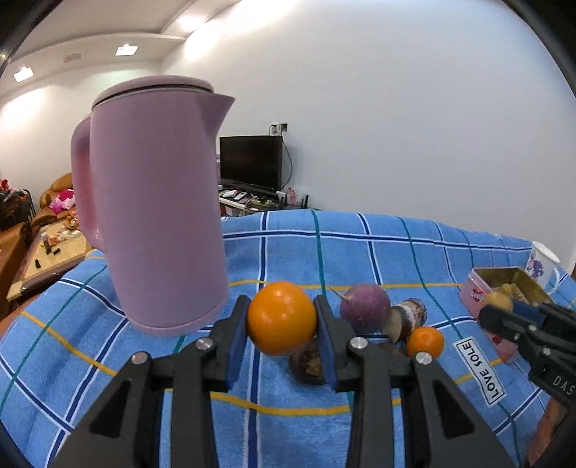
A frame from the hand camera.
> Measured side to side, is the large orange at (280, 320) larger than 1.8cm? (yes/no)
yes
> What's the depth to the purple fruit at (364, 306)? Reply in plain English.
It's about 18.7cm away.
